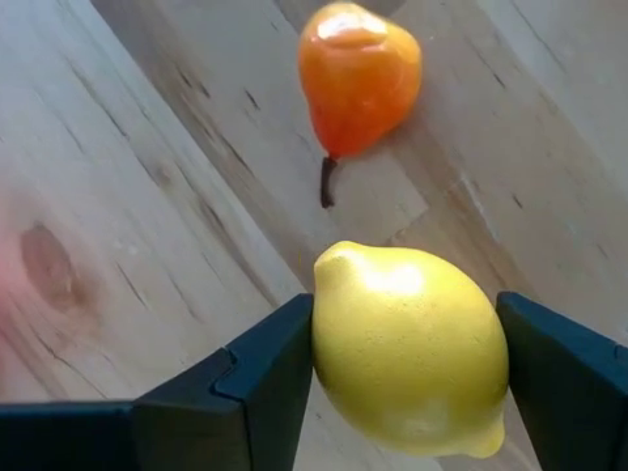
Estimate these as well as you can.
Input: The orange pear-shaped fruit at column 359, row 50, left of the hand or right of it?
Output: left
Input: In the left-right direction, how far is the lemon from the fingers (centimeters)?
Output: left by 0.3
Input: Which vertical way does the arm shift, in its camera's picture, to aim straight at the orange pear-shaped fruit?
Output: up
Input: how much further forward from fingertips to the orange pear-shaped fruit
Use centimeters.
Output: 0.8
